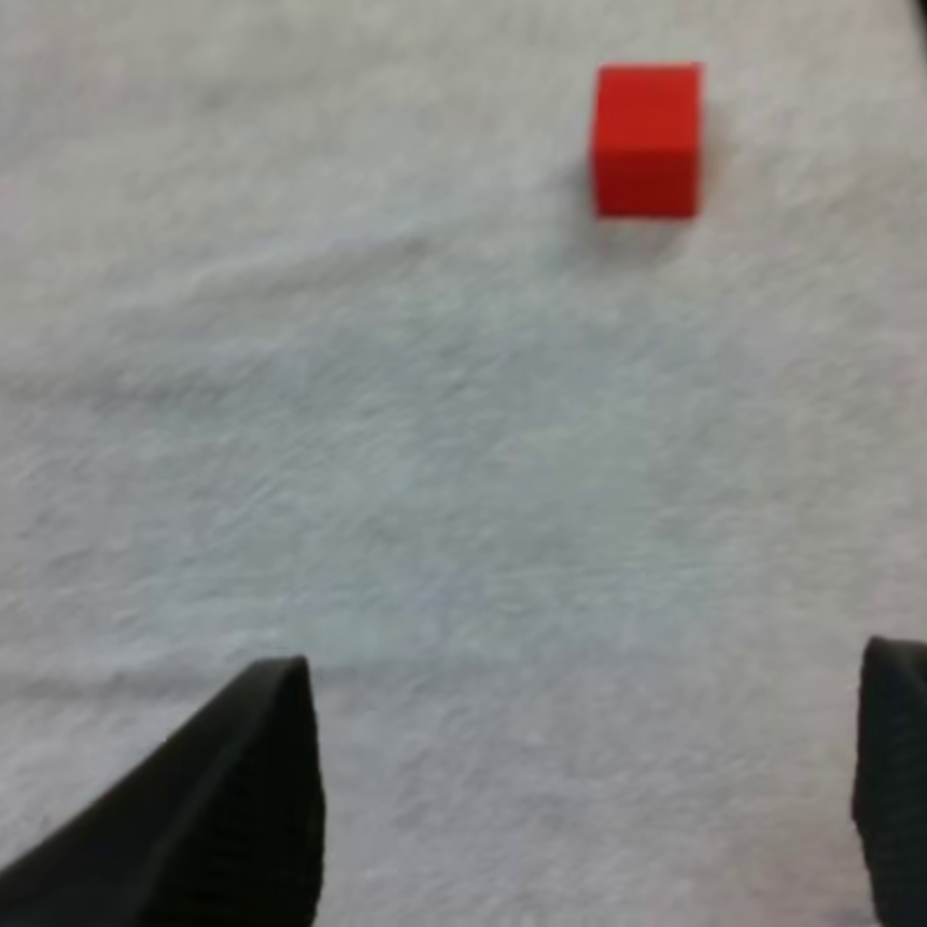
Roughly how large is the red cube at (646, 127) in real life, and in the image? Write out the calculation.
Real size ≈ 5.3 cm
Edge pixels: (646, 66), (646, 217)
Size in the image = 217 - 66 = 151 px
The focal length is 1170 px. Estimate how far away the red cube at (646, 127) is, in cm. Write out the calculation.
Distance = focal length · real size / size in the image = 1170 · 5.3 / 151 = 41.1 cm
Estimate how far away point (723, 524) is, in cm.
38.4
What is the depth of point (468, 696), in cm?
36.8
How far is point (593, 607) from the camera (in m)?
0.38
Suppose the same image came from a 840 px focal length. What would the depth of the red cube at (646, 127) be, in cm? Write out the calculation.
Distance = focal length · real size / size in the image = 840 · 5.3 / 151 = 29.5 cm
